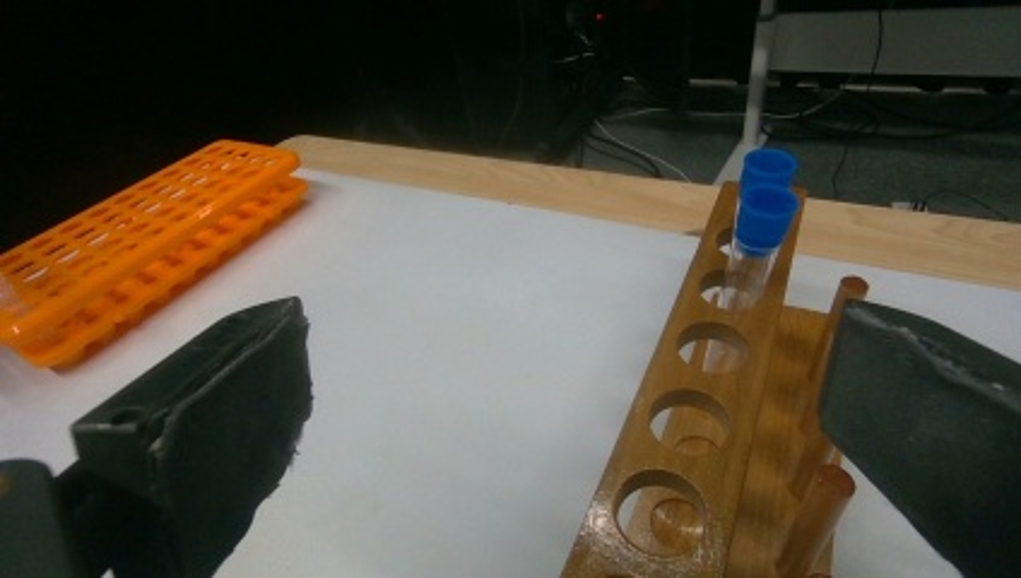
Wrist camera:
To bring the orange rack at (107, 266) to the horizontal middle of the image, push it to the right.
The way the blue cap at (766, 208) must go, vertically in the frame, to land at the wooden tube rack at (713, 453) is down.
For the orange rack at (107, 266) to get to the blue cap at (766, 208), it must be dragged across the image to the right.
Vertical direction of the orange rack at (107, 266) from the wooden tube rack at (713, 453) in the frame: up
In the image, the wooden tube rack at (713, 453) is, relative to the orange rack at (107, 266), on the right.
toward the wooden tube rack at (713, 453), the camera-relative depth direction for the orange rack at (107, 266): closer
